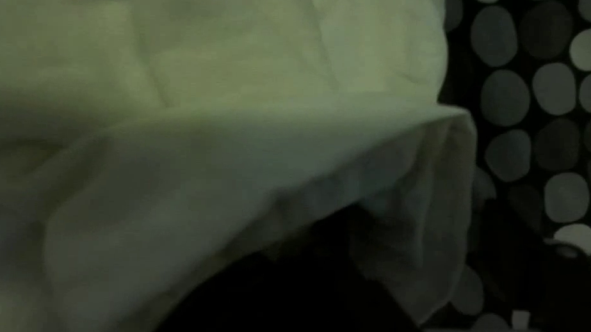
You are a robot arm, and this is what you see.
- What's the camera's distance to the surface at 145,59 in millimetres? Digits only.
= 121
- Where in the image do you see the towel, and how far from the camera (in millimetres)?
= 221,154, 114 mm
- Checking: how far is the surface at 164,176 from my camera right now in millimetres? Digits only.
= 111
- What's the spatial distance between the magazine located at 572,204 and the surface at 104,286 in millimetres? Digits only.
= not in view
